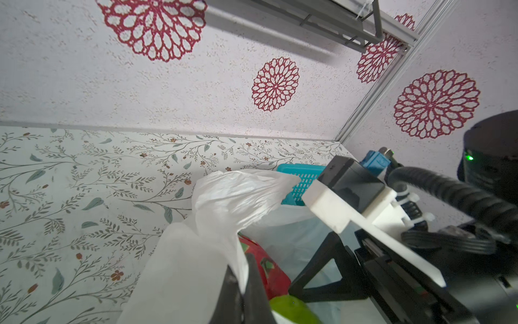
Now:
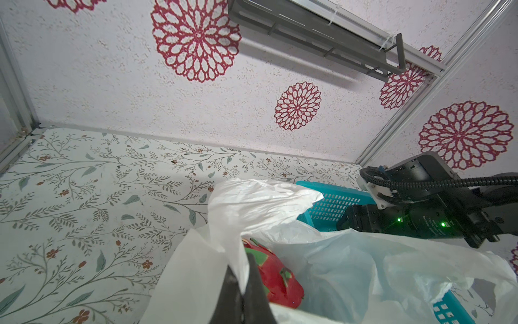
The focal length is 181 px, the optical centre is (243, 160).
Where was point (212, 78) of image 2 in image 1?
[178, 56]
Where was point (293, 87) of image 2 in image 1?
[269, 63]
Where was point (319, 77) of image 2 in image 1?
[296, 52]
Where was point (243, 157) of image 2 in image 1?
[222, 143]
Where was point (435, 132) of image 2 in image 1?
[409, 103]
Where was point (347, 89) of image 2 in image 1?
[325, 64]
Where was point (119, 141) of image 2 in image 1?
[73, 137]
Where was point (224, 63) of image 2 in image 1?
[190, 38]
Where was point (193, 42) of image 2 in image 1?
[150, 12]
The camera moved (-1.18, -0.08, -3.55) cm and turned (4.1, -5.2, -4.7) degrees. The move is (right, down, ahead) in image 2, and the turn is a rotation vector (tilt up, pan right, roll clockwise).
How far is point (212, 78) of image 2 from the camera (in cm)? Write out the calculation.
In image 1: (178, 56)
Lens distortion: small, but non-square pixels can throw off triangulation
Depth by eye ≈ 50.8 cm
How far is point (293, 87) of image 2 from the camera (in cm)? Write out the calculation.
In image 1: (269, 63)
Lens distortion: small, but non-square pixels can throw off triangulation
Depth by eye ≈ 58.3 cm
